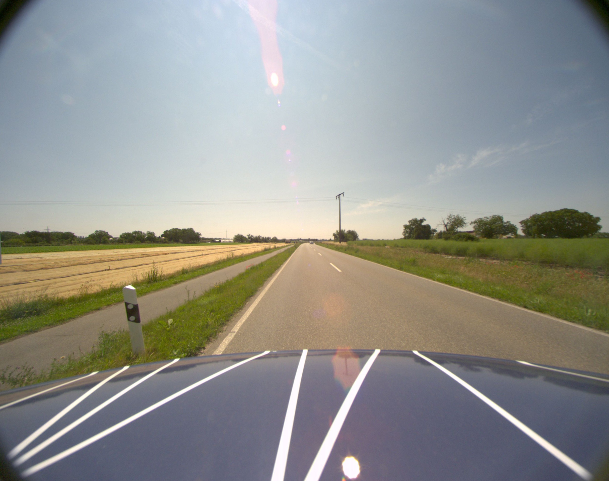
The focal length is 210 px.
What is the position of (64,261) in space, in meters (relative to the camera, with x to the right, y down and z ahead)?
(-35.35, 2.74, 31.37)

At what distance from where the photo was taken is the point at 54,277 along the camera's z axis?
1639cm

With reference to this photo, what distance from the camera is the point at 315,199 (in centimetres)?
4657

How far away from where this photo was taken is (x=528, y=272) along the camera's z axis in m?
9.91

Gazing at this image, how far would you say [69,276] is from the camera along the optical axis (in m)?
17.2

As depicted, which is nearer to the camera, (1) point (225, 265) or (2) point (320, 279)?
(2) point (320, 279)

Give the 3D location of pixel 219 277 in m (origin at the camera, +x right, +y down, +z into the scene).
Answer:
(-5.15, 2.07, 12.71)

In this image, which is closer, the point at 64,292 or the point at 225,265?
the point at 64,292

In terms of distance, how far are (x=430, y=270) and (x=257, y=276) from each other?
8568 millimetres

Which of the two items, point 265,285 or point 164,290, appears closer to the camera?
point 265,285

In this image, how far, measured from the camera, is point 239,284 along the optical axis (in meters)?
8.42

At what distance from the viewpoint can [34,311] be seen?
5.99m

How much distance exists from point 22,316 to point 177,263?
20.1 meters

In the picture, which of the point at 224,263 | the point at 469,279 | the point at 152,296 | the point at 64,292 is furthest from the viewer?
the point at 224,263

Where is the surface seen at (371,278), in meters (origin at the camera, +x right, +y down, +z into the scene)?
(2.85, 1.53, 9.21)

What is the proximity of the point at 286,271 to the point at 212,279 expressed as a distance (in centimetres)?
445

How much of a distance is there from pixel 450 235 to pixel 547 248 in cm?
4971

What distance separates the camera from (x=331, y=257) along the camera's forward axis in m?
19.3

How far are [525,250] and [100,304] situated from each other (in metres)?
26.8

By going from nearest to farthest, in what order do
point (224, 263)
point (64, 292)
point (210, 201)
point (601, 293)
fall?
point (601, 293)
point (64, 292)
point (224, 263)
point (210, 201)

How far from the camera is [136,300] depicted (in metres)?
7.94

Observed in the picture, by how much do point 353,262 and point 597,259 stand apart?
43.7 feet

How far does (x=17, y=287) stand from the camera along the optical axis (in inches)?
495
